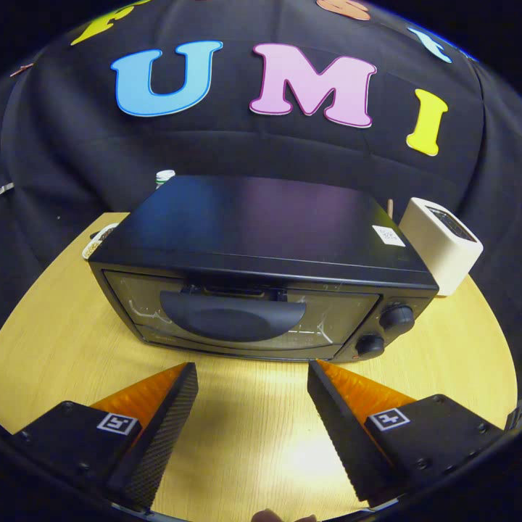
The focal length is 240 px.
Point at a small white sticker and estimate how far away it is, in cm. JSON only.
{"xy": [387, 235], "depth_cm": 21.9}
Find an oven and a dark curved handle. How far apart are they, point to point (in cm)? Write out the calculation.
Oven: at (265, 268), depth ≈ 17.1 cm
Dark curved handle: at (233, 317), depth ≈ 17.3 cm
Offset in the image plane ≈ 4.8 cm
Depth offset = 17.3 - 17.1 = 0.2 cm
Distance = √(offset in the image plane² + depth offset²) = √(4.8² + 0.2²) = 4.8 cm
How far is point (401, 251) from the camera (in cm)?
19.9
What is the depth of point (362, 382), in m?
0.108
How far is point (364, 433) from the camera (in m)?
0.064
